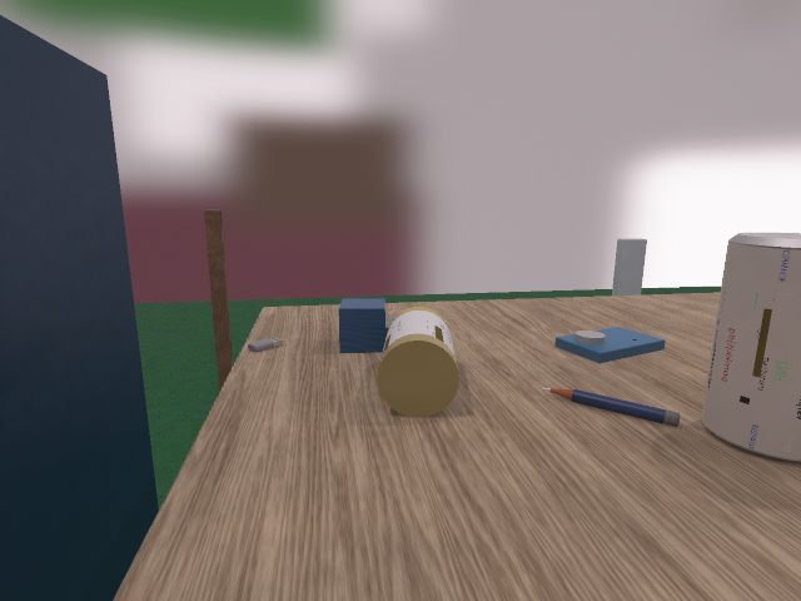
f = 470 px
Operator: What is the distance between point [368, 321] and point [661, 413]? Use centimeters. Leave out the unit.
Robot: 24.2
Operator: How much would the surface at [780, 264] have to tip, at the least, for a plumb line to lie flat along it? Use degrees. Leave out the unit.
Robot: 0
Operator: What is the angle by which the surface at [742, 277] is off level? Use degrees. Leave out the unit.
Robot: 90
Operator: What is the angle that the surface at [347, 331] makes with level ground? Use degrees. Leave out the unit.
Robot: 90
